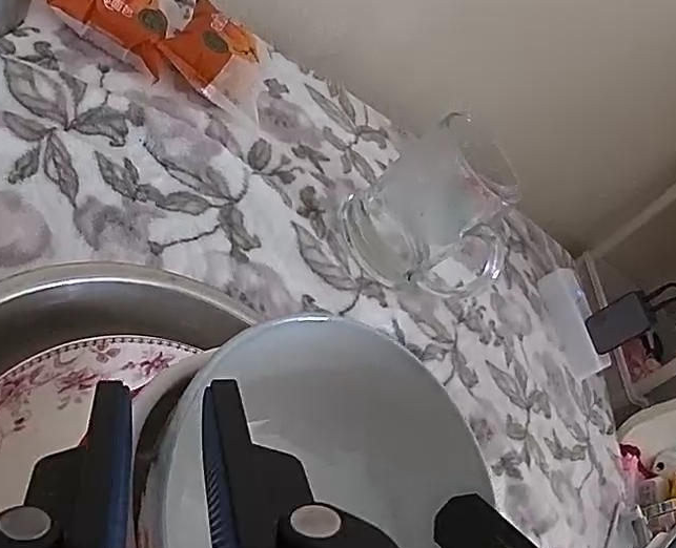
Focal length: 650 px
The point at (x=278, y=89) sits 21 in from the camera.
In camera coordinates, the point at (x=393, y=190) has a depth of 18 in.
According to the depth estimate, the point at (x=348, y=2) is 22 in from the camera.
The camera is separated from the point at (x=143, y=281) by 10 in.
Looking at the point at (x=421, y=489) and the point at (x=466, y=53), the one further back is the point at (x=466, y=53).
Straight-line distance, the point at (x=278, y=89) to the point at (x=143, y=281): 12 in.
